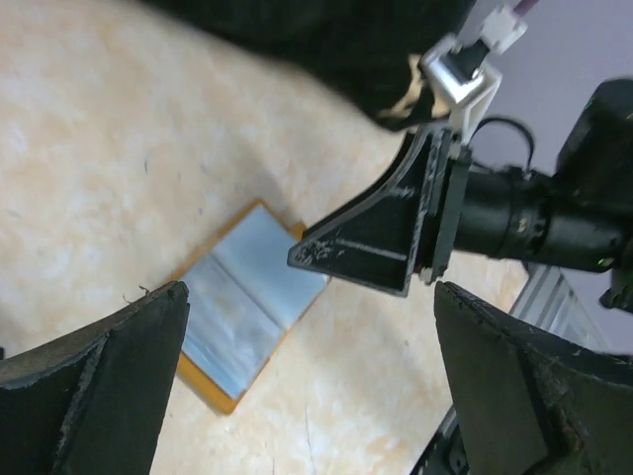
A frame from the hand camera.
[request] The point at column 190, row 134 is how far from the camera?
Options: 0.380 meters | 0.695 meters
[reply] 0.380 meters
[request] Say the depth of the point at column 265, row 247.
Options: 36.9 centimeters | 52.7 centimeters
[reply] 36.9 centimeters
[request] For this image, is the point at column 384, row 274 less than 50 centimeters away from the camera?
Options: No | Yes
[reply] Yes
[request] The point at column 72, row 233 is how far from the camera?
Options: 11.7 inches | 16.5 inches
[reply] 11.7 inches
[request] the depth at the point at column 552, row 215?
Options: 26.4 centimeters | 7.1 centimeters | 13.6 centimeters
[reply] 26.4 centimeters
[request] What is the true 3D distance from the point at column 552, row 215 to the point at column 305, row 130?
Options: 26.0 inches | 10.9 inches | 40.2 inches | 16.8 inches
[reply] 10.9 inches
